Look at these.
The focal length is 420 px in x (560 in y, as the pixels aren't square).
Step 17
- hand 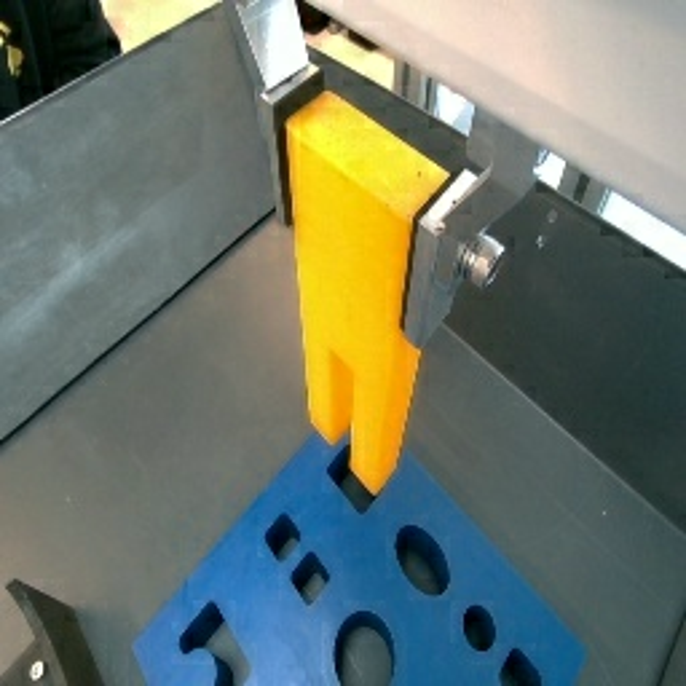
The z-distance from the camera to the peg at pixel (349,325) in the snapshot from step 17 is 15.8 cm.
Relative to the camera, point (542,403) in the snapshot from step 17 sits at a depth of 42.0 cm.
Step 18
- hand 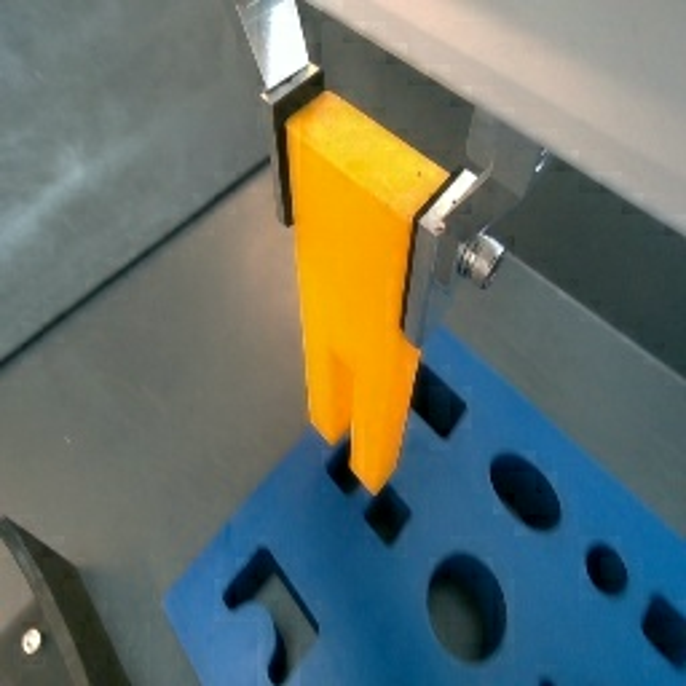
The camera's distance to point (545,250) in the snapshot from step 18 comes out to 39.7 cm.
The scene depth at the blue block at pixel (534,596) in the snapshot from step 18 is 22.7 cm.
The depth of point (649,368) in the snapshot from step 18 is 35.1 cm.
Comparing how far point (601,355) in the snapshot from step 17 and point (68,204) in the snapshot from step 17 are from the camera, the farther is point (68,204) in the snapshot from step 17.
